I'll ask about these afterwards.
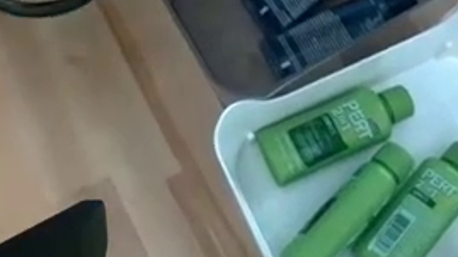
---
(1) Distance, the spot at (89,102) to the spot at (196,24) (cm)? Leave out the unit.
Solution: 9.2
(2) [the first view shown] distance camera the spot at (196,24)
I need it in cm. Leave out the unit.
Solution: 39.5
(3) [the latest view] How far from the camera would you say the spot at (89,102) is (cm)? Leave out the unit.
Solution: 38.4
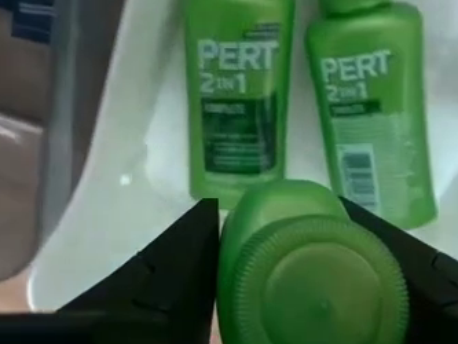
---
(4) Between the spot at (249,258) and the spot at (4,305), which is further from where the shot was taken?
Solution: spot at (4,305)
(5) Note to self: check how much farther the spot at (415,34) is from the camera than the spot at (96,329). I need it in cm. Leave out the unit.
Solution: 9.4
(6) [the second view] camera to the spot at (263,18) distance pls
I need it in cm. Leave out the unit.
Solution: 13.7
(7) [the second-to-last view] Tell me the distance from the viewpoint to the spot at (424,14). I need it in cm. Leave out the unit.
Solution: 31.8
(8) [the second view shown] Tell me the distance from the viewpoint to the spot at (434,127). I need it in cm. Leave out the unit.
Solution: 17.1
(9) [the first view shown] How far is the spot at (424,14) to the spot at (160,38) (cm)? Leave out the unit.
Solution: 17.8
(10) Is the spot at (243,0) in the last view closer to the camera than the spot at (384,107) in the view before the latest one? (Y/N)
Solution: Y
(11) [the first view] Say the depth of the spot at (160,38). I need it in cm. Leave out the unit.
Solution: 39.4
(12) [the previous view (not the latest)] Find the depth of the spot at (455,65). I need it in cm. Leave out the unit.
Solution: 37.4
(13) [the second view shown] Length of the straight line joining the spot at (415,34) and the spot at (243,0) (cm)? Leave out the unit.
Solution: 5.3
